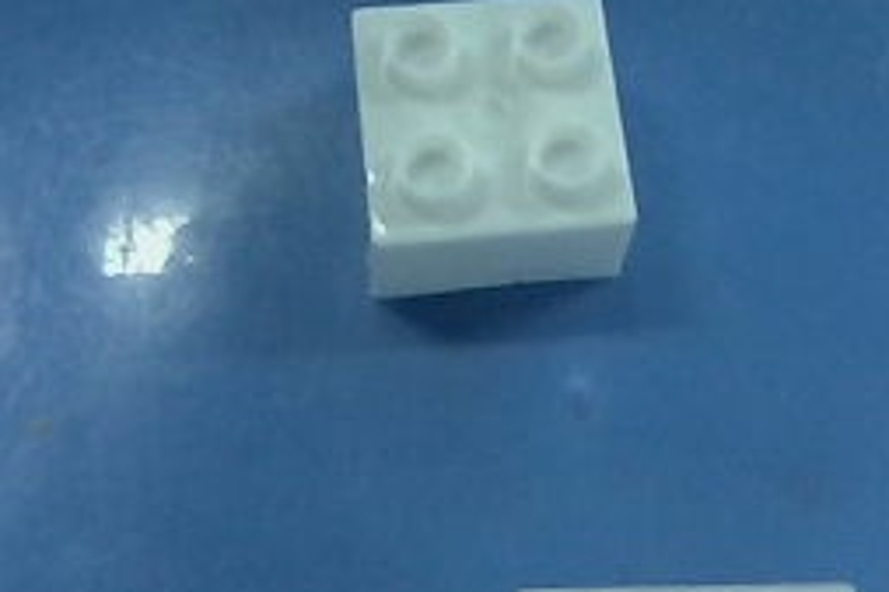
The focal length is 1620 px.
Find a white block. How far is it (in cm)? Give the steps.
Location: (498, 176)
Opposite edges: (485, 0), (505, 283)
Apparent size = √((505 − 485)² + (283 − 0)²) = 284 px
Actual size ≈ 3.6 cm
Depth = focal length × actual size / apparent size = 1620 × 3.6 / 284 = 20.5 cm
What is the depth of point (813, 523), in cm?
20.2
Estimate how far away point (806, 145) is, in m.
0.23
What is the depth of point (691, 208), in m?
0.22
